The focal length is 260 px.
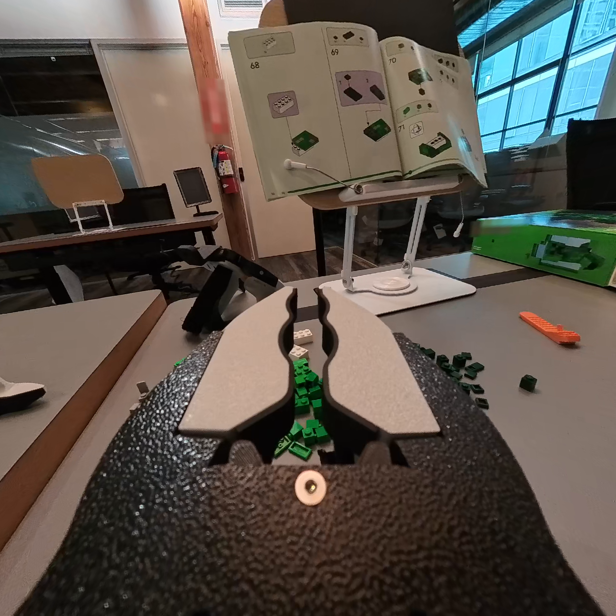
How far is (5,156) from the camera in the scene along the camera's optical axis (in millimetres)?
2848

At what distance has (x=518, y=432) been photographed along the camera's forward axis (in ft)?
0.604

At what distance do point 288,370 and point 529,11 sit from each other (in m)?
5.895

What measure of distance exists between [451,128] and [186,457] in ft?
1.508

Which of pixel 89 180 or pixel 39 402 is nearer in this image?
pixel 39 402

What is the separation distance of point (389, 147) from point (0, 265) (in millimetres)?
4775

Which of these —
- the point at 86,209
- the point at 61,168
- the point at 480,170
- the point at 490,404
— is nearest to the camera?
the point at 490,404

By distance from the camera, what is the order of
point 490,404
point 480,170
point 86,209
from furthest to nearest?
1. point 86,209
2. point 480,170
3. point 490,404

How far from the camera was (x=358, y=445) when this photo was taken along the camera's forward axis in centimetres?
7.1

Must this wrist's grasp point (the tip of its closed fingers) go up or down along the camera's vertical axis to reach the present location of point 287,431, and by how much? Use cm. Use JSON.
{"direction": "down", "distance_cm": 4.5}

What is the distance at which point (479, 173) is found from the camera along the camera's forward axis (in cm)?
39.5

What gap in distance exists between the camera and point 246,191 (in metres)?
3.458

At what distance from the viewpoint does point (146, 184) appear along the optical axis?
319.0cm

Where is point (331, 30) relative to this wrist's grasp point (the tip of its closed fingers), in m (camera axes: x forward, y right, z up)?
(0.152, 0.027, 0.308)

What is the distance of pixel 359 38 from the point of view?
0.306 m

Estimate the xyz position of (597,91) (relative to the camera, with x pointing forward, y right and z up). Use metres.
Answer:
(3.118, 3.497, 2.611)

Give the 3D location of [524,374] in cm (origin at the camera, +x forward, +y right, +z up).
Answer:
(23.6, 19.7, -6.0)

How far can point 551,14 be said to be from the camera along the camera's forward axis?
3.368m

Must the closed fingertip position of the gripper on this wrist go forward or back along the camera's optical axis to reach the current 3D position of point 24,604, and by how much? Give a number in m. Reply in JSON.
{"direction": "back", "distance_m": 0.104}

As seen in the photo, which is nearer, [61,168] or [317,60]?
[317,60]

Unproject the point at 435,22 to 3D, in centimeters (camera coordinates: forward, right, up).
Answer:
(37.6, 18.5, 41.5)

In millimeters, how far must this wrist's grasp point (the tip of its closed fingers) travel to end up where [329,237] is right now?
4114

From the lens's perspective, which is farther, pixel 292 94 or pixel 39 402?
pixel 292 94

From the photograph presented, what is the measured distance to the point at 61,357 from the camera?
0.932 ft

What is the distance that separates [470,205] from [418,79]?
11.892ft

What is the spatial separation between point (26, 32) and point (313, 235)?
3.484 meters

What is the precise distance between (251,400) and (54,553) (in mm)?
184
